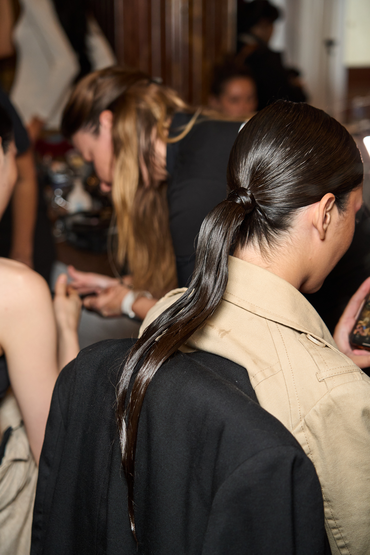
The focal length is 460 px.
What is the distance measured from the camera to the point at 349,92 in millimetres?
4355

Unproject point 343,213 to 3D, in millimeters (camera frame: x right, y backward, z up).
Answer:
(246, -719, 99)

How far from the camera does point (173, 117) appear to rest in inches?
48.0

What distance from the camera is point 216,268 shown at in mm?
622

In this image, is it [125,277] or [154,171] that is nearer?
[154,171]

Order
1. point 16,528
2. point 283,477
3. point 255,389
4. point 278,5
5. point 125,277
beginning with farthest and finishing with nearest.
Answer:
point 278,5, point 125,277, point 16,528, point 255,389, point 283,477

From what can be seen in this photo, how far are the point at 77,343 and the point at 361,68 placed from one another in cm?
461

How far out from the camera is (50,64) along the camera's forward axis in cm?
261

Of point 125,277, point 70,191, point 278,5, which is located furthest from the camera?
point 278,5

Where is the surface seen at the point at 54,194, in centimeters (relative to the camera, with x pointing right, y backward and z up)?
(-70, -248, 45)

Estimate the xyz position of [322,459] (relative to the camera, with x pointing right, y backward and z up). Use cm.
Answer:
(17, -56, -22)

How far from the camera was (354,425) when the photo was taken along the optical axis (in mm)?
559

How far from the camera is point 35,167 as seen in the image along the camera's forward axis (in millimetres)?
1752

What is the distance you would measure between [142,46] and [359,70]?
2609mm

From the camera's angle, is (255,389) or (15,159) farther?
(15,159)

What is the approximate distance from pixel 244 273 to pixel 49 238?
1.33m

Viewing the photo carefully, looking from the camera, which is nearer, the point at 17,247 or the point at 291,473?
the point at 291,473

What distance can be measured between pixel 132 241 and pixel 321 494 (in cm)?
103

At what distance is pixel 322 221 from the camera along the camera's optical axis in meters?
0.68

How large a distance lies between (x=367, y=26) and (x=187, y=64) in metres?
2.40

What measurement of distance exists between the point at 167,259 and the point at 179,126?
1.29 feet

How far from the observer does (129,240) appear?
1429mm

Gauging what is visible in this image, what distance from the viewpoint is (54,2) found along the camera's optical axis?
2.55 meters
